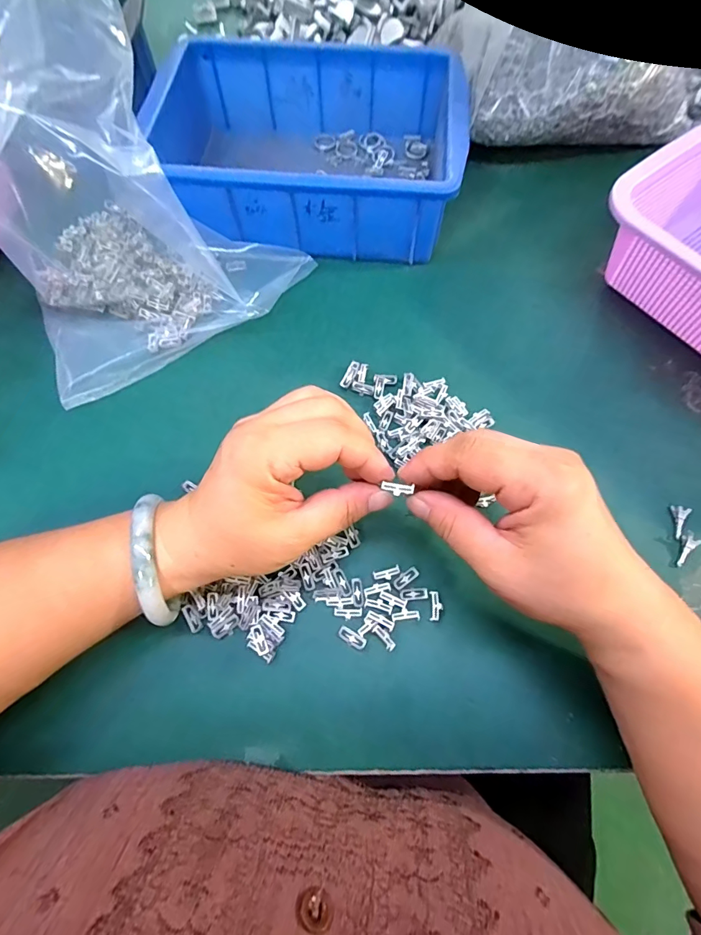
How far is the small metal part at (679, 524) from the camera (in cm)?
27.6
